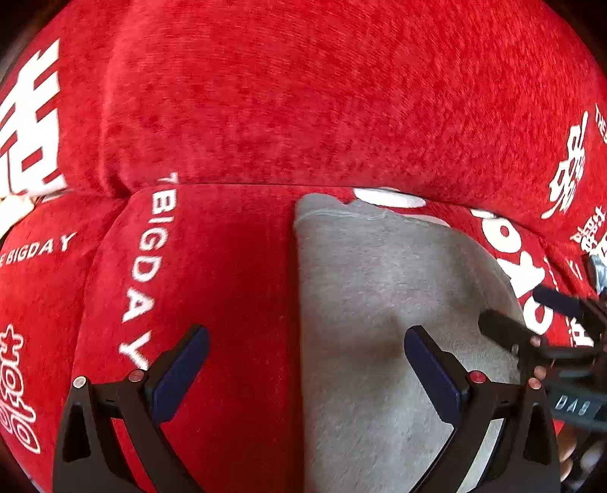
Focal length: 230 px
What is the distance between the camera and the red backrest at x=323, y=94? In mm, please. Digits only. 160
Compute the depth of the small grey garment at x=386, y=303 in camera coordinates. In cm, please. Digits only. 14.9
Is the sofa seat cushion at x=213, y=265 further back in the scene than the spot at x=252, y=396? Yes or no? Yes
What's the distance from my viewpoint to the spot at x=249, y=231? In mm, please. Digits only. 198
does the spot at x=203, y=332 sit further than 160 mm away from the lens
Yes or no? No
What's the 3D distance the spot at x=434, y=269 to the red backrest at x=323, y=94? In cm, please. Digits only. 17.1
